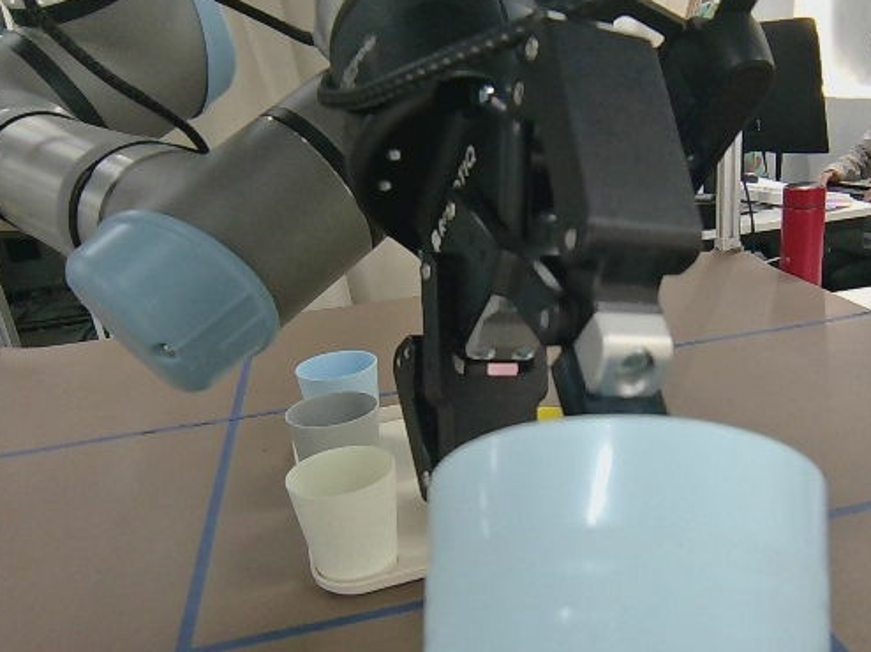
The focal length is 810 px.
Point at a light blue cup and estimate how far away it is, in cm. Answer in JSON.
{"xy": [628, 584], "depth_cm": 12.7}
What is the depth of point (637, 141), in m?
0.180
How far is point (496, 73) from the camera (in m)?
0.212
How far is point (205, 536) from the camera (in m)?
0.673
